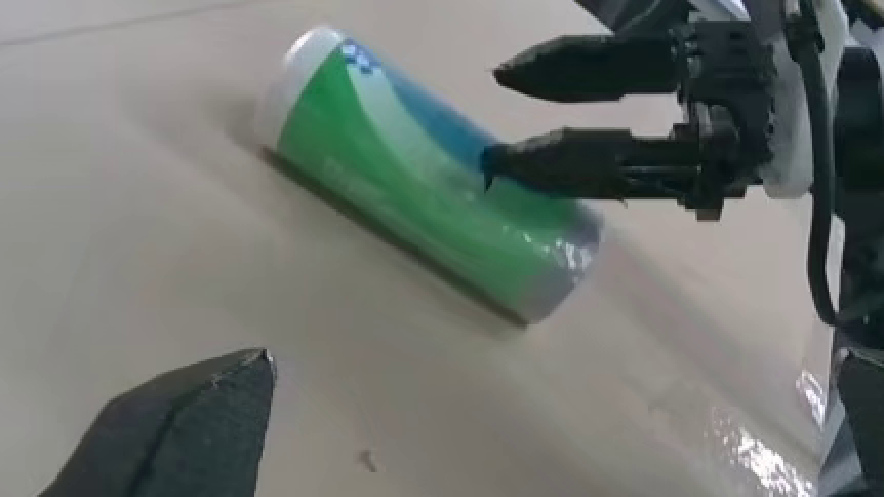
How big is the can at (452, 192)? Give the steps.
Real size ≈ 14.0 cm
Edges: (278, 76), (581, 278)
Size in pixels = √((581 − 278)² + (278 − 76)²) = 364 px
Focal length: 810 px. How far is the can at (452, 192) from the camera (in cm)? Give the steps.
Distance = focal length × real size ÷ size in pixels = 810 × 14.0 ÷ 364 = 31.2 cm
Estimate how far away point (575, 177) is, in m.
0.31
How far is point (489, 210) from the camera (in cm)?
31.7
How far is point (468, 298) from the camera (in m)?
0.32
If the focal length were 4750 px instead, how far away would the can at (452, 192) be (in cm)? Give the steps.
Distance = focal length × real size ÷ size in pixels = 4750 × 14.0 ÷ 364 = 182.7 cm
